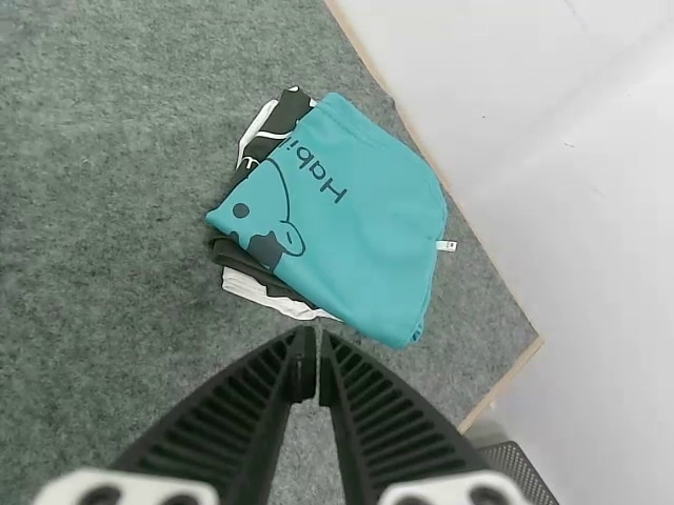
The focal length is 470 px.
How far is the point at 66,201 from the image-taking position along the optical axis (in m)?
0.277

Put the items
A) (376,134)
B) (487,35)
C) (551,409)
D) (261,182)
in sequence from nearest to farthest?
(261,182) → (376,134) → (487,35) → (551,409)

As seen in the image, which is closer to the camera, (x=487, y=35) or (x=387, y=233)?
(x=387, y=233)

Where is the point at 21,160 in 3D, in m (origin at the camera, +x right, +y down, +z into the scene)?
(-0.186, -0.053, 0.272)

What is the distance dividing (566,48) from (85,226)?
15.83 inches

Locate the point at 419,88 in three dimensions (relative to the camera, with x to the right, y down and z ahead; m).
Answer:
(0.078, -0.177, 0.511)

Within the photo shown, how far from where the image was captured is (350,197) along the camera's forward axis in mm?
331

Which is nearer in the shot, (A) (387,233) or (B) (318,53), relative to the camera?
(A) (387,233)

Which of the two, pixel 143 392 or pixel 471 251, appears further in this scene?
pixel 471 251

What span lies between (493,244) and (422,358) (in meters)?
0.201

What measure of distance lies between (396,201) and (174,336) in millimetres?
175

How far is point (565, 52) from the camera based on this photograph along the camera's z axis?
41.5cm

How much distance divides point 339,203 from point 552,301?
30.8 centimetres

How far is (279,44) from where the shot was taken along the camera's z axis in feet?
1.458

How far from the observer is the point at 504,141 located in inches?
18.80

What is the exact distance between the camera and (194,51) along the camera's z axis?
1.252 feet

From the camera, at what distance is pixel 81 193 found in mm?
284

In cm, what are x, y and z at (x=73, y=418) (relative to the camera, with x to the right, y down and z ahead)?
(-13.5, 8.2, 23.5)

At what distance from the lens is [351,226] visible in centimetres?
32.1

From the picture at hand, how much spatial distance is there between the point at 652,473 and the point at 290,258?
0.501 meters

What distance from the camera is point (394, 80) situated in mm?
525

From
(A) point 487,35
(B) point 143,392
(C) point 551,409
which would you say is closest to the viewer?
(B) point 143,392

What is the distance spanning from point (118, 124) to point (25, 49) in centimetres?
7.1
